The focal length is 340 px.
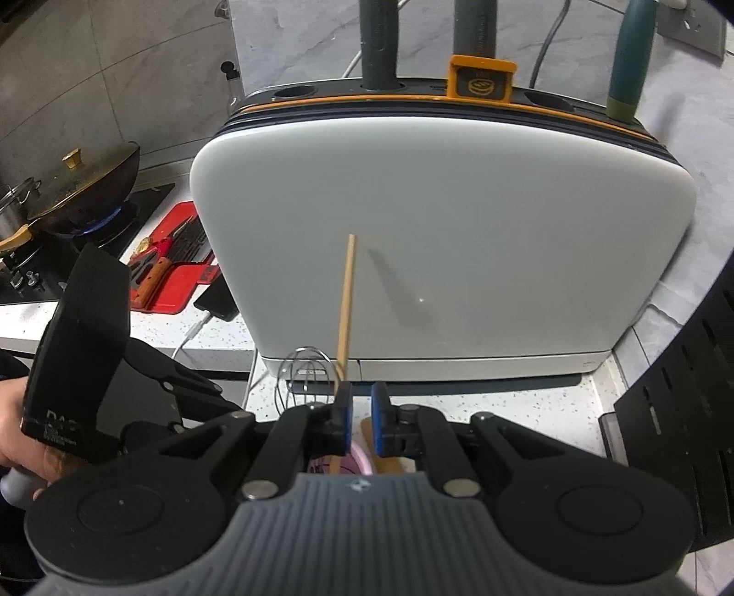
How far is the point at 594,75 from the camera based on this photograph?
21.7 centimetres

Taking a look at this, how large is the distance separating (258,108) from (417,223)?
12.5cm

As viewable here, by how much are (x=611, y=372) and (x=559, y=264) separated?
0.624 ft

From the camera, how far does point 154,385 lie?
0.171 m

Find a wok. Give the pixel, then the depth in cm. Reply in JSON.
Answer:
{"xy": [83, 184], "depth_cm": 48.7}

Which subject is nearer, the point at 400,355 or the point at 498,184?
the point at 498,184

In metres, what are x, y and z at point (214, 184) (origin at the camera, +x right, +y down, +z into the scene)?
(-0.088, -0.074, 0.181)

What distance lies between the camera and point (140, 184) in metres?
0.802

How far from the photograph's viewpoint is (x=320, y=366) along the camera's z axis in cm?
32.7

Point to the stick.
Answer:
(347, 298)

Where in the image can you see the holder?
[360, 459]

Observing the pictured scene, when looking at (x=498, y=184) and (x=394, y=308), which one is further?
(x=394, y=308)

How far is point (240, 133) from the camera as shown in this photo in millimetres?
164

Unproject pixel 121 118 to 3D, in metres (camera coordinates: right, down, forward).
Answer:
(-0.673, -0.534, 0.669)

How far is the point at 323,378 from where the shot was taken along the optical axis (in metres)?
0.344

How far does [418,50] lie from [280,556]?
1.071ft

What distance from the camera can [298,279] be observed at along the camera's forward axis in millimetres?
240

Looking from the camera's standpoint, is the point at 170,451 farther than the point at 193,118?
No

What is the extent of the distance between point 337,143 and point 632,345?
34.7cm

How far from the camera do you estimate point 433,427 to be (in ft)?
0.274
